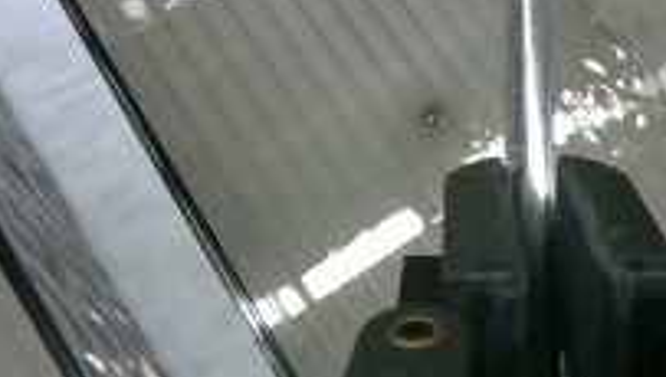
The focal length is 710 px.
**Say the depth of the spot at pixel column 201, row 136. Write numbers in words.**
Twenty-four centimetres.

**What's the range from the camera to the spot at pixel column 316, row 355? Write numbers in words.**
Twenty-one centimetres.

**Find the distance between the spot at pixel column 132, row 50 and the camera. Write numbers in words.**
Twenty-five centimetres.

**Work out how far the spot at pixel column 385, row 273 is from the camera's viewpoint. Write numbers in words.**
Twenty-two centimetres.

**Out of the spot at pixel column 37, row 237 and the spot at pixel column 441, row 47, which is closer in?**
The spot at pixel column 37, row 237.

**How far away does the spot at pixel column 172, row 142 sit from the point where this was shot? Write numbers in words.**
Twenty-four centimetres.

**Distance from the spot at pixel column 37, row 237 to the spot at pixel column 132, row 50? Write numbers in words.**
Nine centimetres.

